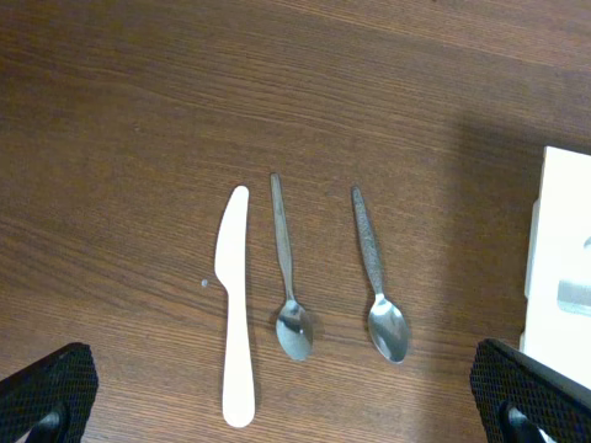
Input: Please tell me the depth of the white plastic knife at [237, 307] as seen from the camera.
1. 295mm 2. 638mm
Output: 1
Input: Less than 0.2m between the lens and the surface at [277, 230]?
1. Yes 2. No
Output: 2
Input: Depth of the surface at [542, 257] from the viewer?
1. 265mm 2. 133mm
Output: 1
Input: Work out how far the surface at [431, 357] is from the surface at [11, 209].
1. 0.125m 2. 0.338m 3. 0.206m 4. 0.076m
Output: 2
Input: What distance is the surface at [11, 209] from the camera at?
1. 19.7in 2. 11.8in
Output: 2
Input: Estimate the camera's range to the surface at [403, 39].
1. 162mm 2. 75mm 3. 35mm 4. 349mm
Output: 4
